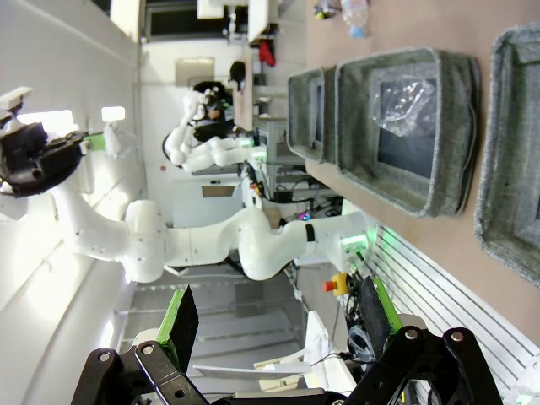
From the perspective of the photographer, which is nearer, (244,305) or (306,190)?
(306,190)

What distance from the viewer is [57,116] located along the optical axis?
228.8 centimetres

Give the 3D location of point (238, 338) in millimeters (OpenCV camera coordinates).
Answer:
(-395, 1663, 3765)

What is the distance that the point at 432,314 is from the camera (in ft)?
2.051

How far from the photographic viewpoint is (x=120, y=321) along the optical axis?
3.371m

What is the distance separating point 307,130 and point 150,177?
5.144m

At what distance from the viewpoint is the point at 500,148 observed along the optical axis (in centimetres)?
24.5

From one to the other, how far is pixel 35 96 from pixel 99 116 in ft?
5.103

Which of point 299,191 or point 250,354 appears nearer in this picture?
point 299,191

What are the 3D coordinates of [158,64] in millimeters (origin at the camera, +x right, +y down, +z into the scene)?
(-2026, -2660, 5003)

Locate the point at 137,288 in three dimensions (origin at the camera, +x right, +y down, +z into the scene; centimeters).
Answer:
(-187.5, 111.2, 405.3)

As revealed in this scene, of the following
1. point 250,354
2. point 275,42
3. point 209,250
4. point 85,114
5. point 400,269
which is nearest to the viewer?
point 400,269

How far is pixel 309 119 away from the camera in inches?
35.86

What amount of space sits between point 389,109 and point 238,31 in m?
4.715

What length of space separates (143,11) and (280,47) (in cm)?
310.7

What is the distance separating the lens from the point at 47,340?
1.839 metres

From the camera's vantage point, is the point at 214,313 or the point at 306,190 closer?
the point at 306,190

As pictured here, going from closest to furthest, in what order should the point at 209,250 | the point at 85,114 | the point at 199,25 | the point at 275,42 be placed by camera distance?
the point at 209,250 → the point at 85,114 → the point at 275,42 → the point at 199,25

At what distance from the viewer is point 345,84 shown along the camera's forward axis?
21.81 inches

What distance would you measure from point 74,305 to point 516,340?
313.4 centimetres

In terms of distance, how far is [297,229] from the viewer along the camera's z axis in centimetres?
89.9

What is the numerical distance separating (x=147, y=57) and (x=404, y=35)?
5702 mm

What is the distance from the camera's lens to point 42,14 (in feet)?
5.624
